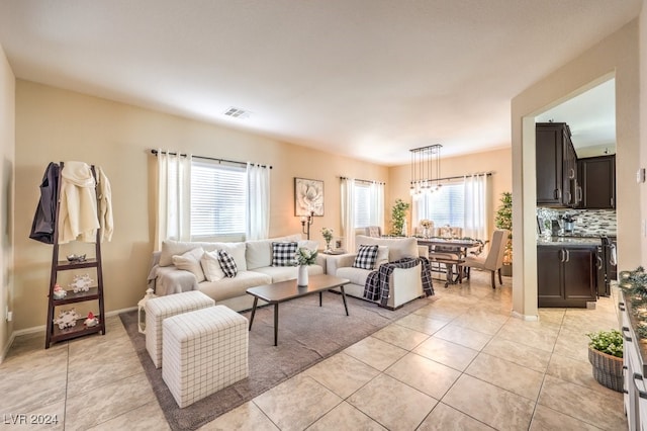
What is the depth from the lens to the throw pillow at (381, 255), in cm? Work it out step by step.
Opposite edges: (382, 245), (377, 269)
Real span across the view ≈ 36.7 cm
Span in the image = √((382 − 377)² + (269 − 245)²) = 25 px
Focal length ≈ 270 px
Distance from the camera = focal length × real span ÷ span in the image = 270 × 36.7 ÷ 25 = 396.4 cm
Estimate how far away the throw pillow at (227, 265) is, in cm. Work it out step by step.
Opposite edges: (221, 249), (233, 277)
Real span across the view ≈ 41.5 cm
Span in the image = √((233 − 221)² + (277 − 249)²) = 30 px
Distance from the camera = focal length × real span ÷ span in the image = 270 × 41.5 ÷ 30 = 373.5 cm
